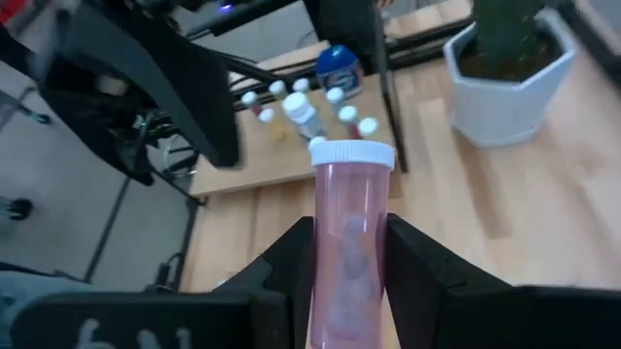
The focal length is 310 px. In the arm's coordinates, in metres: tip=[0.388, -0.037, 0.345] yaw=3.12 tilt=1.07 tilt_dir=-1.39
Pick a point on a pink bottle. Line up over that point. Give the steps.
Pink bottle: pixel (346, 233)
Spot straight below the gripper: (345, 229)
Offset right in the picture: about 0.003 m
Offset up in the picture: about -0.008 m
Picture right, in the arm's axes = (cos(yaw), sin(yaw)) = (cos(3.12), sin(3.12)) = (-1.000, 0.022)
Picture up, in the arm's axes = (-sin(yaw), cos(yaw)) = (-0.022, -1.000)
Move = offset right * picture right + offset up * picture up = 0.003 * (-1.000, 0.022) + (-0.008) * (-0.022, -1.000) = (-0.003, 0.008) m
Goal = tip + move = (0.388, -0.037) + (-0.003, 0.008) = (0.385, -0.029) m
Distance to move = sqrt((-0.003)^2 + 0.008^2) = 0.009 m
Already lined up (within 0.02 m)? 0.009 < 0.02, so yes
